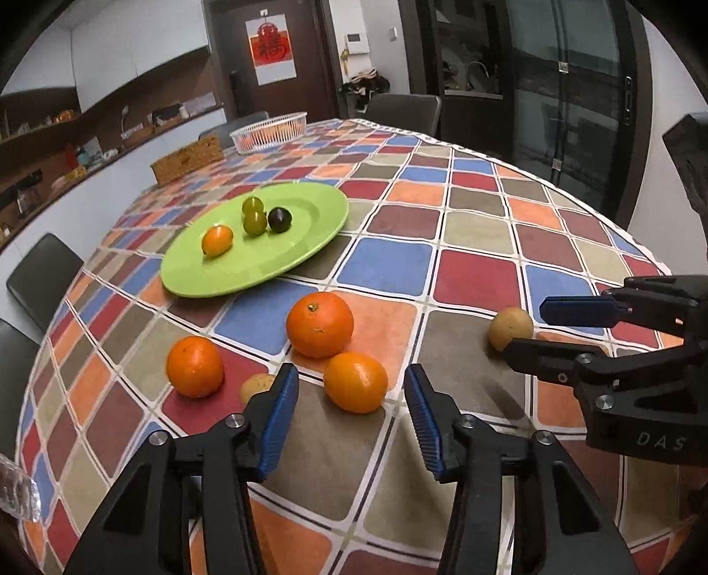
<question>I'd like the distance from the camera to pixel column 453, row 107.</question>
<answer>Approximately 1.565 m.</answer>
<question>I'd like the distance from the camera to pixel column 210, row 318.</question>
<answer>Approximately 0.202 m.</answer>
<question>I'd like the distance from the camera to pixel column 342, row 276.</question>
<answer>Approximately 0.216 m.</answer>
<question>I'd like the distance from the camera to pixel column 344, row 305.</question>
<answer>Approximately 0.160 m.</answer>
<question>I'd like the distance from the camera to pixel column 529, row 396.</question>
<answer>Approximately 0.123 m.</answer>
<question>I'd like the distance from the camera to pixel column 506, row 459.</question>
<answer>Approximately 0.061 m.</answer>
